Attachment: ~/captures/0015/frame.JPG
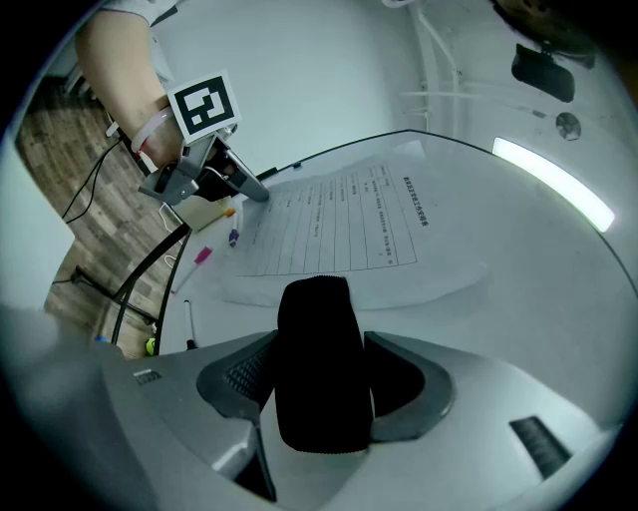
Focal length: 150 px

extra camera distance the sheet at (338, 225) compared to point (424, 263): 6.2 cm.
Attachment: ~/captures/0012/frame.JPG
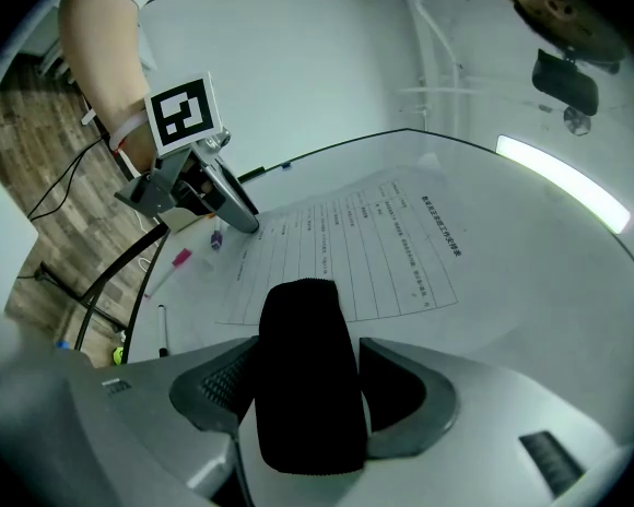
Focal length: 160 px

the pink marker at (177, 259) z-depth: 23.1 cm.
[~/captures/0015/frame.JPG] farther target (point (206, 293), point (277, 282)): Point (206, 293).
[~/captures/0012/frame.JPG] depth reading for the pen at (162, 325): 14.8 cm.
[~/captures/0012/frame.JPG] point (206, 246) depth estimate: 24.7 cm.
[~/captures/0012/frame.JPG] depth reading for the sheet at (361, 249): 16.0 cm.
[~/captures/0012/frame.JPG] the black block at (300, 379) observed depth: 8.0 cm.
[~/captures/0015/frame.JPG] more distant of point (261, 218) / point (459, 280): Point (261, 218).
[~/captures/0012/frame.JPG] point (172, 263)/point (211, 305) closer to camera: Point (211, 305).
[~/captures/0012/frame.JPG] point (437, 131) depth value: 156.9 cm.
